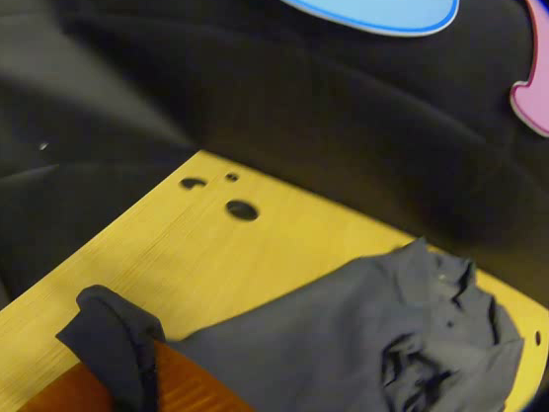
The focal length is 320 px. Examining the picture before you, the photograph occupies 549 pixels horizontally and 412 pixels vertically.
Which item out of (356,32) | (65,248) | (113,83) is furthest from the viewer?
(65,248)

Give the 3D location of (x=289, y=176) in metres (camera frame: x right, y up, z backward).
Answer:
(0.030, 0.061, -0.592)

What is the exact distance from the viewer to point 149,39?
15.85 inches

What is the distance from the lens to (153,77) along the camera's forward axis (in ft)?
1.527

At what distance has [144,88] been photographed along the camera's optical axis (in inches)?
19.23

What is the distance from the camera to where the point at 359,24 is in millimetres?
329

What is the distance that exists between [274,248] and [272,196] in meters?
0.141

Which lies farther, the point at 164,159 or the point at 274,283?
the point at 164,159

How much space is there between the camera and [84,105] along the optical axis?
0.457m

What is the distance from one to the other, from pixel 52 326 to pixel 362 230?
49.8 centimetres

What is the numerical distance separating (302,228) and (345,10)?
361 mm

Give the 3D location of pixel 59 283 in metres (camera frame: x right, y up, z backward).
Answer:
(-0.228, -0.101, -0.278)

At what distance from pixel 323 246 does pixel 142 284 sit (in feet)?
0.910

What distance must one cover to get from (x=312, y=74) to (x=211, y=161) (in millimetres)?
287

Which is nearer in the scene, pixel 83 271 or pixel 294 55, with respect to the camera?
pixel 83 271

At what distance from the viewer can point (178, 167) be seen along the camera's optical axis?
60.6 cm

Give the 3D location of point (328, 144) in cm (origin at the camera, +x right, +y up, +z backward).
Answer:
(9.2, 10.7, -50.1)

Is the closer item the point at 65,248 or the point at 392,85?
the point at 392,85

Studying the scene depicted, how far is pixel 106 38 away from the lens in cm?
40.2

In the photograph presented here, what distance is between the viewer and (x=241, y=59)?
0.415m

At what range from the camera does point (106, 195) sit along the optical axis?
57.2 centimetres

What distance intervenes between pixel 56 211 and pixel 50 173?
97 mm

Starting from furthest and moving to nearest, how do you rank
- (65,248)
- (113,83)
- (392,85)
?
(65,248) → (113,83) → (392,85)
